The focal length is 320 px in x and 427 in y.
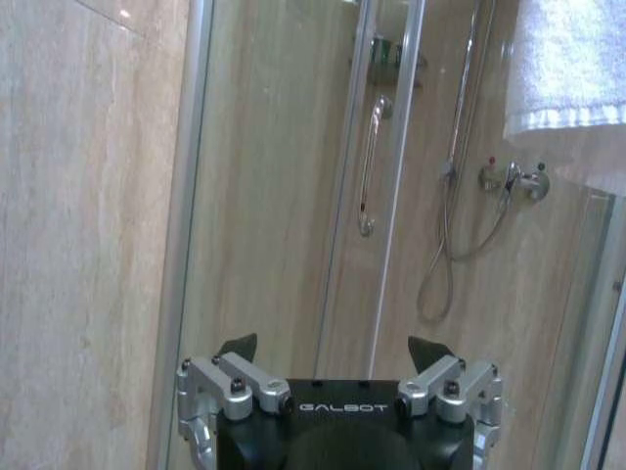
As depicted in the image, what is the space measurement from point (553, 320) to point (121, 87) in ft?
4.143

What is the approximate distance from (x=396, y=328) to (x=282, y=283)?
84.4 cm

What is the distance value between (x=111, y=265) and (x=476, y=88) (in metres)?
1.191

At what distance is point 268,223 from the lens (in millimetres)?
563

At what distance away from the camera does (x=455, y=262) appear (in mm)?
1177

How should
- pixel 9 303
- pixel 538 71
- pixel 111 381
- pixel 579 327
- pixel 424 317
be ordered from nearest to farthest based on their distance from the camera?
pixel 538 71 < pixel 9 303 < pixel 111 381 < pixel 579 327 < pixel 424 317

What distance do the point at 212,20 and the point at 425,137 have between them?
2.848 ft

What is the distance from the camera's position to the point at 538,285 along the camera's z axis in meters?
1.043

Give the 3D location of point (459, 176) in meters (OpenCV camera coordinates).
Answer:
(0.517, -0.179, 1.174)

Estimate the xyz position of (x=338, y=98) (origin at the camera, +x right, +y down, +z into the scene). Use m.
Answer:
(0.031, -0.170, 0.502)

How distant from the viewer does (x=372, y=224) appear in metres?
0.490

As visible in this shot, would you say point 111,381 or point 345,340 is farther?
point 111,381

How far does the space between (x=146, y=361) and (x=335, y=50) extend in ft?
2.025

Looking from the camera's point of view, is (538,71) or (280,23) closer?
(538,71)

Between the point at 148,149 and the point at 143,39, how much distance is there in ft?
0.491

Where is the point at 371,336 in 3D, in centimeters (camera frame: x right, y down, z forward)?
(8.1, 11.1, 49.9)

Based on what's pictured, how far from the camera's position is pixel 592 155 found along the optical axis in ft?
1.200

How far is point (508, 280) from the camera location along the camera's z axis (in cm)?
108.8

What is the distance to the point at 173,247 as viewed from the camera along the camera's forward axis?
675mm

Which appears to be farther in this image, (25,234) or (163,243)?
(163,243)

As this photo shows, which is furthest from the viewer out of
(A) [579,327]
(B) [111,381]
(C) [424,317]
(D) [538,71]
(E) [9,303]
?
(C) [424,317]

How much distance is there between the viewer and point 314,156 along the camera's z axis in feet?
1.704

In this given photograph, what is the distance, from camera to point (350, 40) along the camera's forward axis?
49.1cm
